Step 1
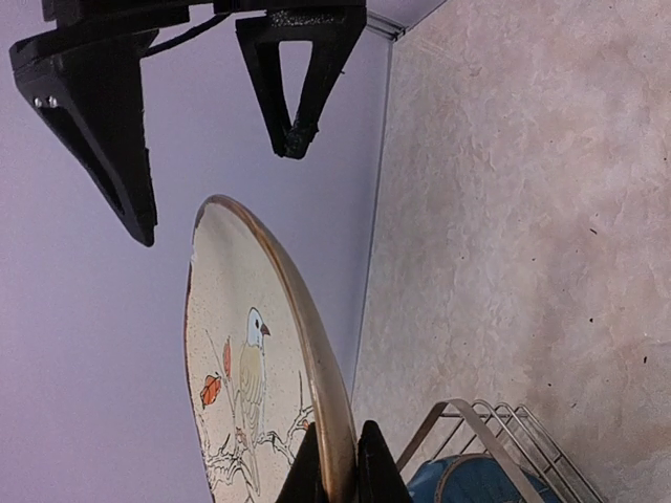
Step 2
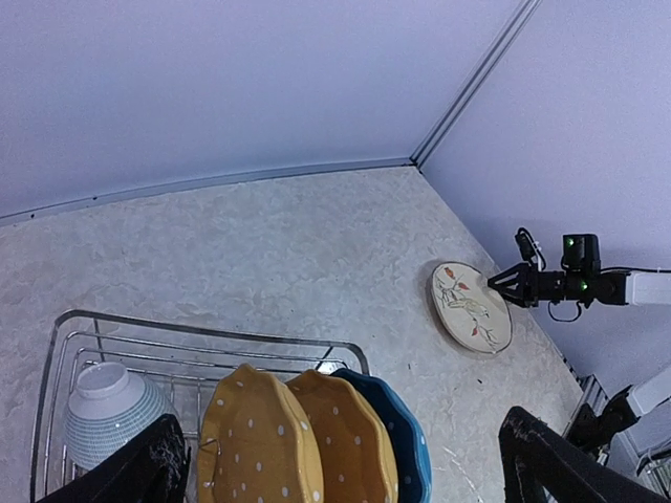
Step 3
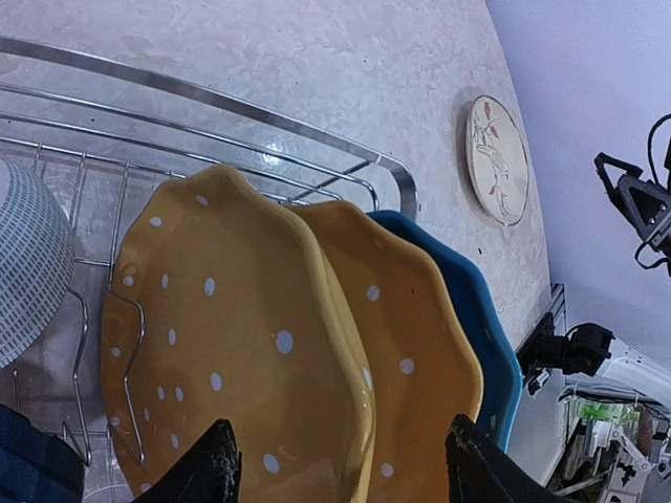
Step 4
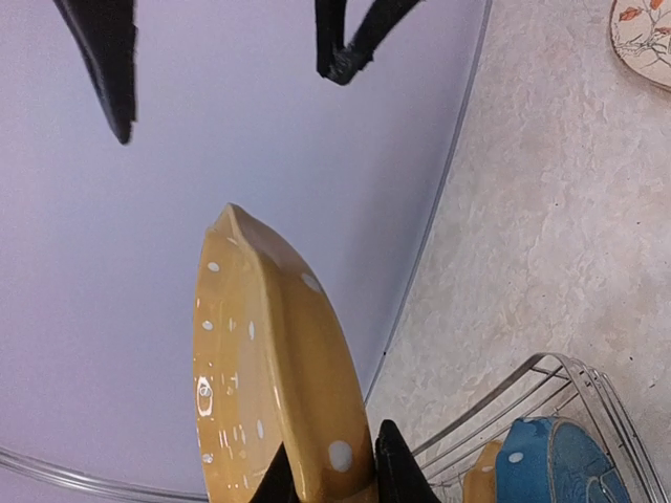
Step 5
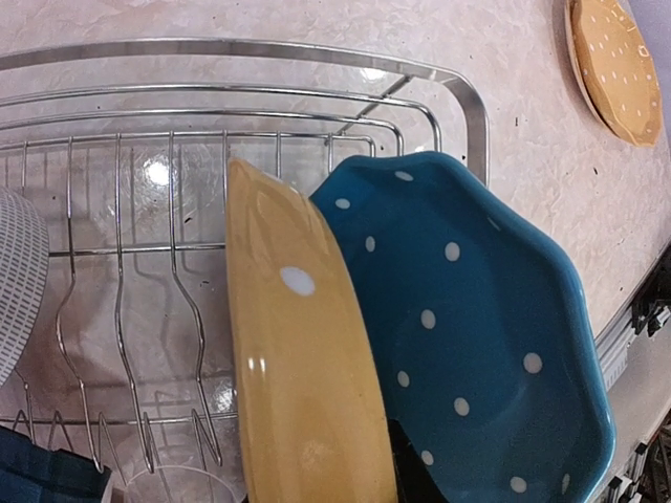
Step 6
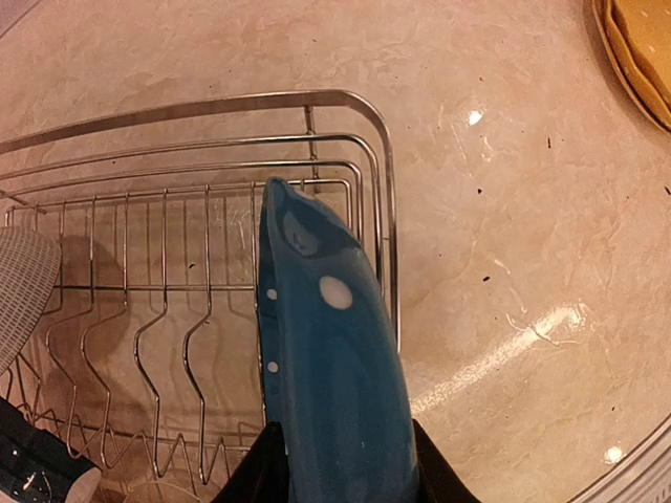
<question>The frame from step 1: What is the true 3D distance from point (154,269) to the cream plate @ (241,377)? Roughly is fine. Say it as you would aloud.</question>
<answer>Forty-three centimetres.</answer>
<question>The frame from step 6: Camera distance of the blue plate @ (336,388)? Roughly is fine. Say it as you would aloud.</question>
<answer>Six centimetres.</answer>
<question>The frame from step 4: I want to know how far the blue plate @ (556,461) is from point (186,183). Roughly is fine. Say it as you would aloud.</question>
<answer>Fifty-one centimetres.</answer>
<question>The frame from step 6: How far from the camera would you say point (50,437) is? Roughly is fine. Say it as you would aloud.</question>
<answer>Fifteen centimetres.</answer>
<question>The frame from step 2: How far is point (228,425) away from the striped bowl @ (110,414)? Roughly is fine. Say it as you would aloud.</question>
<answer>Eleven centimetres.</answer>
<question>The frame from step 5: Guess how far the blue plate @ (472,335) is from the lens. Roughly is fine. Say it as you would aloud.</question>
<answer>Twelve centimetres.</answer>
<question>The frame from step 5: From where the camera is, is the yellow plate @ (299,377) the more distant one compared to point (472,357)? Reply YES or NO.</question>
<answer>NO.</answer>
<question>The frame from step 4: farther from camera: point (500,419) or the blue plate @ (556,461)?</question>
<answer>Point (500,419).</answer>
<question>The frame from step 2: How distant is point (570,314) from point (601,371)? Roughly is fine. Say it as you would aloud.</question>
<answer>Seventeen centimetres.</answer>
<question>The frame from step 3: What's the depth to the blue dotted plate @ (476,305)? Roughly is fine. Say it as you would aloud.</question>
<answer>Fifteen centimetres.</answer>
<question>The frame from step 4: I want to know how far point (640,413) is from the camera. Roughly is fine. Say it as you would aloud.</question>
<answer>Twenty-one centimetres.</answer>
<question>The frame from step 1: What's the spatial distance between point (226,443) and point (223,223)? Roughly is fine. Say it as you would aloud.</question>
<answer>Twelve centimetres.</answer>
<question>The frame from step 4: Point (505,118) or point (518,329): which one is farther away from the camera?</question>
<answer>Point (505,118).</answer>
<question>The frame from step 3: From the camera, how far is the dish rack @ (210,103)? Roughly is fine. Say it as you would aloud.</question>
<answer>Fifteen centimetres.</answer>
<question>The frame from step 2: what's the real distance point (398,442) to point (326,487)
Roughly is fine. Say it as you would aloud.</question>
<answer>Seven centimetres.</answer>
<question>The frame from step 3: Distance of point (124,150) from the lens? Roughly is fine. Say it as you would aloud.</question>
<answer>Twenty-two centimetres.</answer>
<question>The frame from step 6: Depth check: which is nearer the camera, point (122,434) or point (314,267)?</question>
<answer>Point (314,267).</answer>
